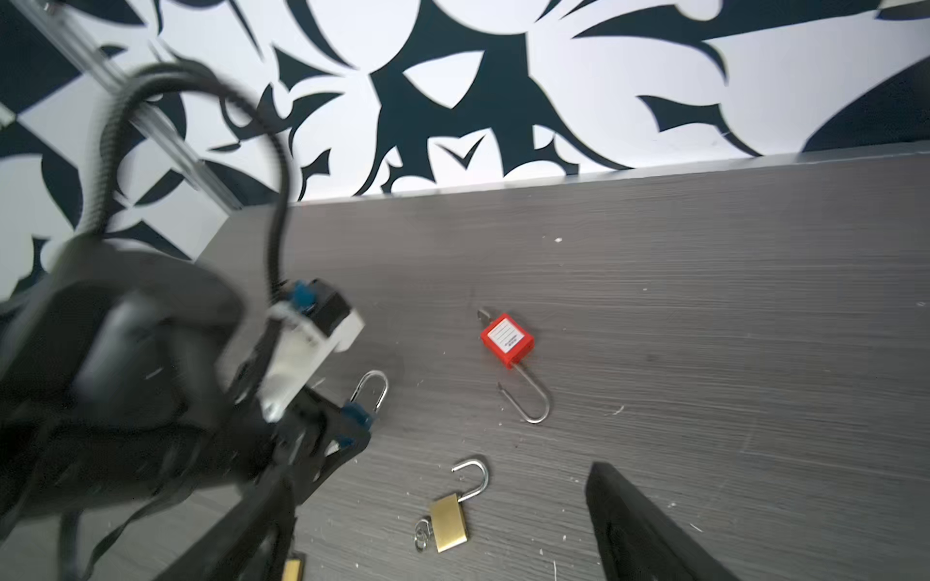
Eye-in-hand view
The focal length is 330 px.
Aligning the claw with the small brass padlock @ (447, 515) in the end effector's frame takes 5 millimeters right and 207 millimeters down.
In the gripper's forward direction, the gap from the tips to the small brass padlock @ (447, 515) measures 114 millimeters.
